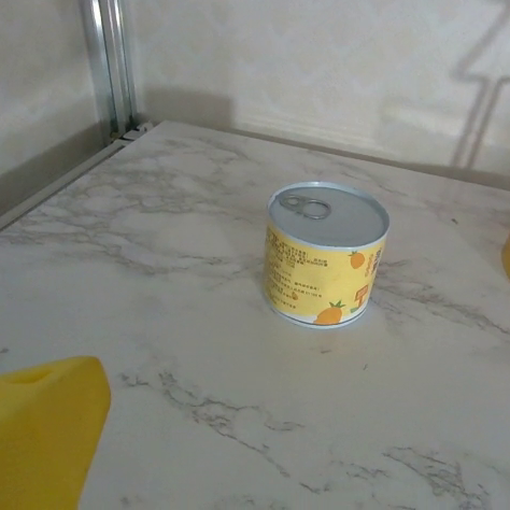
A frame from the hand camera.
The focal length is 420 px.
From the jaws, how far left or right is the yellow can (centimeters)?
Right by 0.3 cm

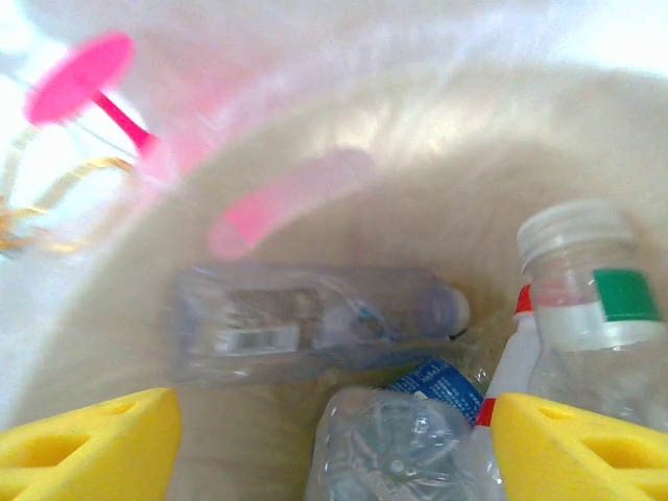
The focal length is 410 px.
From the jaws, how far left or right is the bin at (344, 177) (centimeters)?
Right by 0.3 cm

